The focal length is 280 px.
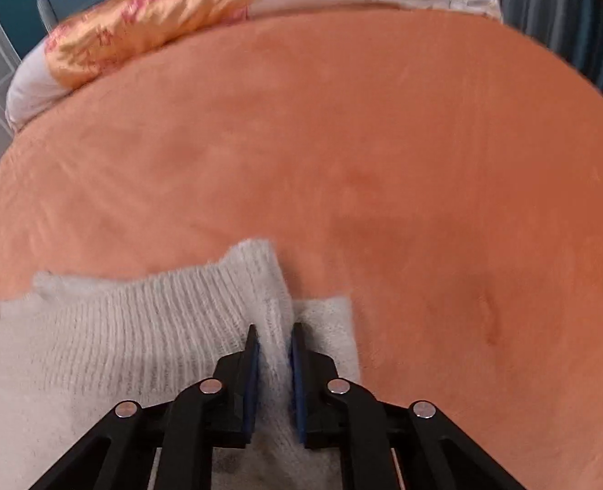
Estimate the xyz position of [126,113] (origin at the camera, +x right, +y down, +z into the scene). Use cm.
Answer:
(-25.1, -20.2, 31.9)

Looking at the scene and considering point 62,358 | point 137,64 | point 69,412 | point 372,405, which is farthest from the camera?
point 137,64

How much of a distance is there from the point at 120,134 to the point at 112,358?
11.29 inches

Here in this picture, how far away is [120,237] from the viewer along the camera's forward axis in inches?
7.03

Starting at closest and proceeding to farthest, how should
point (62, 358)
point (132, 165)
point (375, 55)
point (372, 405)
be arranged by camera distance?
point (372, 405) < point (62, 358) < point (132, 165) < point (375, 55)

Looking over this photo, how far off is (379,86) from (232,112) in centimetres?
15.2

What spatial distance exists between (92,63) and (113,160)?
0.63 m

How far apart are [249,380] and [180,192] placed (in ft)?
0.51

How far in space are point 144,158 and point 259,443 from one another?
0.853 ft

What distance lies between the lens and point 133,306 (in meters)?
0.14

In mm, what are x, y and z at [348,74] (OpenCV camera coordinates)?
(56, -189, 266)

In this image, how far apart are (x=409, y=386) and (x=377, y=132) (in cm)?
17.7

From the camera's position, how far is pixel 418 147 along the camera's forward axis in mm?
187

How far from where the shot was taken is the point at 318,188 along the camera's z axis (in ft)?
0.57

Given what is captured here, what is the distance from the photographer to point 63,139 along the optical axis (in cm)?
34.9

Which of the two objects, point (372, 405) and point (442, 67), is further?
point (442, 67)

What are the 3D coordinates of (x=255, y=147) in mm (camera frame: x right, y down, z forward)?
(-35, -78, 209)

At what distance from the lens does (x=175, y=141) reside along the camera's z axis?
24.0 cm

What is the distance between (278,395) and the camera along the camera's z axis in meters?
0.10

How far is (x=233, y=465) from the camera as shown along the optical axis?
0.09 meters

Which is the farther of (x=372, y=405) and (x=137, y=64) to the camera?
(x=137, y=64)

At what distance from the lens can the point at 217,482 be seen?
8.5 cm
